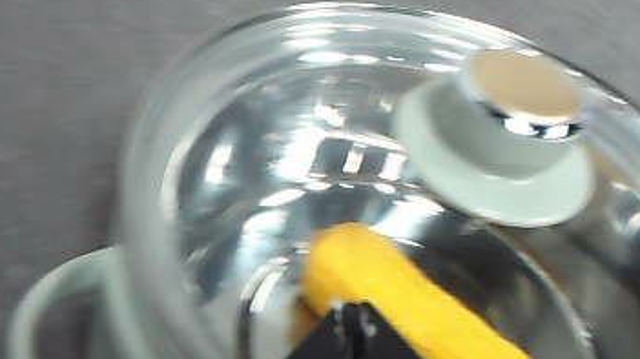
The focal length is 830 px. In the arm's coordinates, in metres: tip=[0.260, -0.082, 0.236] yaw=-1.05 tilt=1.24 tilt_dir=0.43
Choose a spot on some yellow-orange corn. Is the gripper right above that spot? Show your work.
Yellow-orange corn: pixel (440, 336)
Where the gripper would land: below the image
Offset right in the image: about 0.070 m
Offset up in the image: about 0.119 m
Image right, in the arm's axes = (cos(yaw), sin(yaw)) = (cos(-1.05), sin(-1.05)) = (0.498, -0.867)
Image up, in the arm's axes = (-sin(yaw), cos(yaw)) = (0.867, 0.498)
Move = offset right * image right + offset up * image up = 0.070 * (0.498, -0.867) + 0.119 * (0.867, 0.498) = (0.138, -0.001) m
Target = tip + move = (0.260, -0.082) + (0.138, -0.001) = (0.398, -0.083) m
Distance to move = sqrt(0.138^2 + (-0.001)^2) = 0.138 m
Lined up (within 0.02 m)? 0.138 >= 0.02, so no
